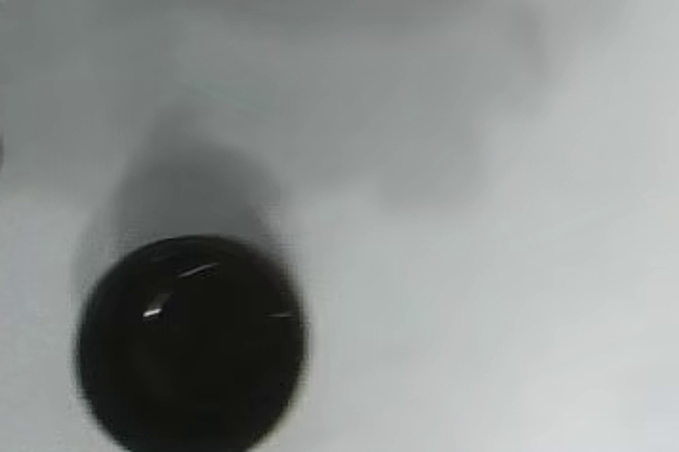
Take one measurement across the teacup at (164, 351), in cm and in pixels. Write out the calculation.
Actual size ≈ 6.0 cm
Edge pixels: (75, 351), (306, 351)
Size in pixels = 306 - 75 = 231 px
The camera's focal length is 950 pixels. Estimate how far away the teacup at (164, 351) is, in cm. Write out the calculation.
Distance from the camera = focal length * actual size / size in pixels = 950 * 6.0 / 231 = 24.7 cm
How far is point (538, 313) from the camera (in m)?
0.262
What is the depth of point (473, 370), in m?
0.263
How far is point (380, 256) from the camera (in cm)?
25.9
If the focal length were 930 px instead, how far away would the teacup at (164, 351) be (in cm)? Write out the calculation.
Distance from the camera = focal length * actual size / size in pixels = 930 * 6.0 / 231 = 24.2 cm
